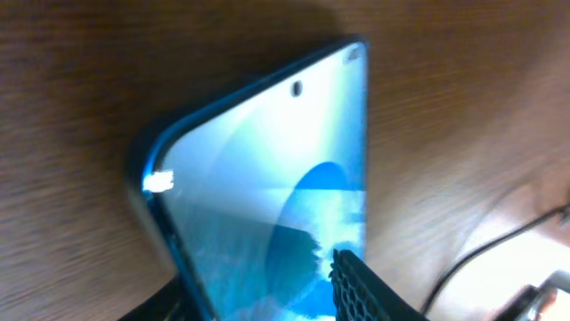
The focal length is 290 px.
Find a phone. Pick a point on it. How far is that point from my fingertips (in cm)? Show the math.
Where the fingertips would meet: pixel (282, 263), depth ≈ 9.5 cm
Phone: pixel (246, 168), depth ≈ 7.7 cm
Forward = object depth - fingertip depth = 7.7 - 9.5 = -1.8 cm
Right of the fingertips ≈ -0.9 cm
Down from the fingertips ≈ -3.2 cm
Distance = sqrt(forward^2 + right^2 + down^2) = sqrt((-1.8)^2 + (-0.9)^2 + (-3.2)^2) = 3.8 cm
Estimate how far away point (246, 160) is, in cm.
7.6
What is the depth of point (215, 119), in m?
0.069
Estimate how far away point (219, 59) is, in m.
0.073
